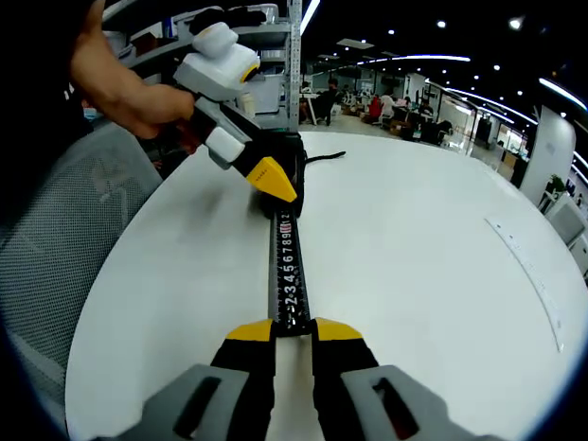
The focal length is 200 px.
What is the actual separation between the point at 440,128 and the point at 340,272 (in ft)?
17.348

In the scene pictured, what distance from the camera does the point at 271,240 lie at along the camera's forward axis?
191 millimetres

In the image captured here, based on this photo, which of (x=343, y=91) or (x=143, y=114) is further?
(x=343, y=91)

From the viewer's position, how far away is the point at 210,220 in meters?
0.221

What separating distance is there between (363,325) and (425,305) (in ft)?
0.206

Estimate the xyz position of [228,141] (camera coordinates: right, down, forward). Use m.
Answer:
(-0.059, -0.071, 0.163)

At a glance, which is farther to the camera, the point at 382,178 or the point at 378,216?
the point at 382,178

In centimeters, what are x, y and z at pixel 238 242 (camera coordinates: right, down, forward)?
(-5.6, 2.2, 19.5)

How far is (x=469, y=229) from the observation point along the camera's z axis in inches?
8.37

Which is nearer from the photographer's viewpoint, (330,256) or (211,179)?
(330,256)

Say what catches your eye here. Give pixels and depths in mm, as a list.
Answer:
- blade [289,270]: 151 mm
- case [290,157]: 201 mm

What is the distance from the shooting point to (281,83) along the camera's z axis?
971 millimetres

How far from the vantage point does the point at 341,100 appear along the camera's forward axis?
4669 millimetres

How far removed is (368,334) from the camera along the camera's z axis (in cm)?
12.1

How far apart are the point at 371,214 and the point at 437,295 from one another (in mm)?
127

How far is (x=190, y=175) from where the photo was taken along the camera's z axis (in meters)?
0.324

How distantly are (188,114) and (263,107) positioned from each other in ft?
3.515

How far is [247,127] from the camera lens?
19.2 cm
